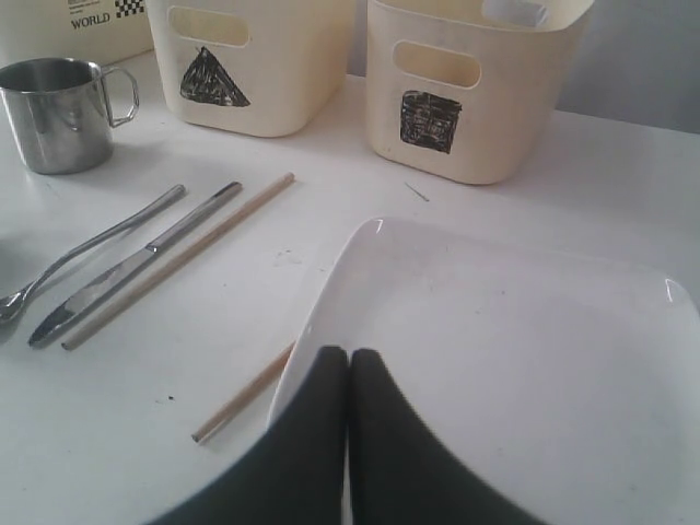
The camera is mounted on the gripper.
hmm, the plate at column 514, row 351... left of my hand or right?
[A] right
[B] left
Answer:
A
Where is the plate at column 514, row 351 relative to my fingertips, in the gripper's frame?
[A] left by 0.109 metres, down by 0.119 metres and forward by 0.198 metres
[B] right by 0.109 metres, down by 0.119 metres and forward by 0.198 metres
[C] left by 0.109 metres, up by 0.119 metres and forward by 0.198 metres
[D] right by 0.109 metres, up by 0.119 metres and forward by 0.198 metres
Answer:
B
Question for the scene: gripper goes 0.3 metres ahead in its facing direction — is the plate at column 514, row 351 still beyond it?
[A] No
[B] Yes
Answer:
A
